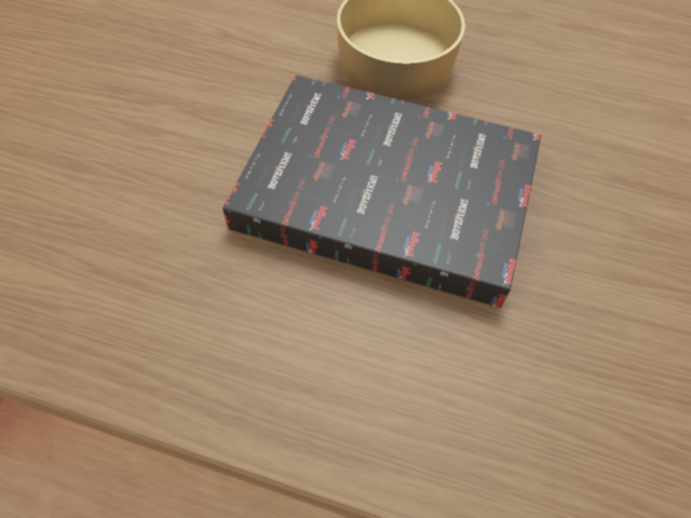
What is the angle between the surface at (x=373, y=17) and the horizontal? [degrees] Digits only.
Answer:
83
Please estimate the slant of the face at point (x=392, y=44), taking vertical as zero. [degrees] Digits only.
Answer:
90
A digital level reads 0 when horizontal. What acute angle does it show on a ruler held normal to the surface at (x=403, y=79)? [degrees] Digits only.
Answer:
4
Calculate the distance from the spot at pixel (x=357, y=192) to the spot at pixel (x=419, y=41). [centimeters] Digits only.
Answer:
20.3
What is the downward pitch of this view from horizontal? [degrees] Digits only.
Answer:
58
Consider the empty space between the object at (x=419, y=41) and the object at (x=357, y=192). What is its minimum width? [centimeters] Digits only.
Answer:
2.1
